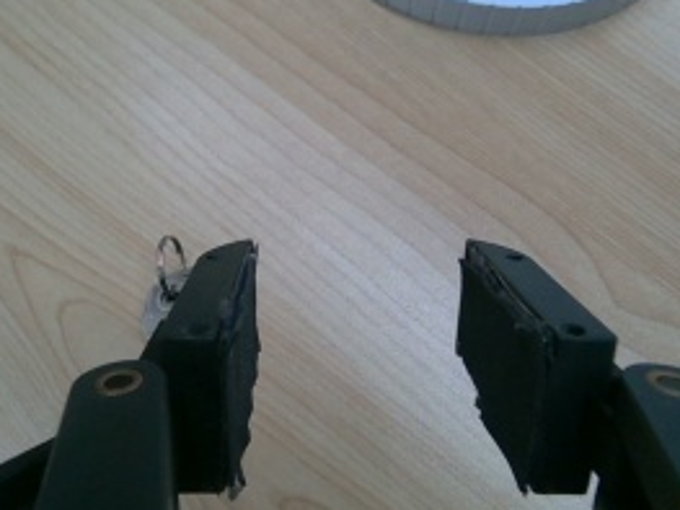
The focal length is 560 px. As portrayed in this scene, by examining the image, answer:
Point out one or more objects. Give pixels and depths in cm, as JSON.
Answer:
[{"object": "key", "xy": [164, 286], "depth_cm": 19.0}]

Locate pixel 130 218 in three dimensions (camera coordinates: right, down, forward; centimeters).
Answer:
(-7.6, -1.3, 20.1)

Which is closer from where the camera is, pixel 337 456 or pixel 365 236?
pixel 337 456

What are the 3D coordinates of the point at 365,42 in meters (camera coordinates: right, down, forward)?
(0.010, -0.085, 0.224)

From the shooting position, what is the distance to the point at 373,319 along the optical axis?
0.626ft

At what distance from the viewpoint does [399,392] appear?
18.4 cm

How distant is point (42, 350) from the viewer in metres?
0.186

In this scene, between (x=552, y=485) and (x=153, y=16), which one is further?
(x=153, y=16)

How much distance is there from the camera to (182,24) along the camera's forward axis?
0.744 ft

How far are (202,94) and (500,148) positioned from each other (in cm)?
11.5

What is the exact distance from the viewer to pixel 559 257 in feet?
0.650

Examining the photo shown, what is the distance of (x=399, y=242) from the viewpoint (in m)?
0.199

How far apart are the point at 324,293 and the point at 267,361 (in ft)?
0.097

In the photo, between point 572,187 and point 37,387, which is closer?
point 37,387

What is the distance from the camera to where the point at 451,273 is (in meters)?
0.196

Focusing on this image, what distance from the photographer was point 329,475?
0.176 meters

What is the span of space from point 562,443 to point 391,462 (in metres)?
0.110

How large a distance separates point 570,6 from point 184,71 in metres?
0.150
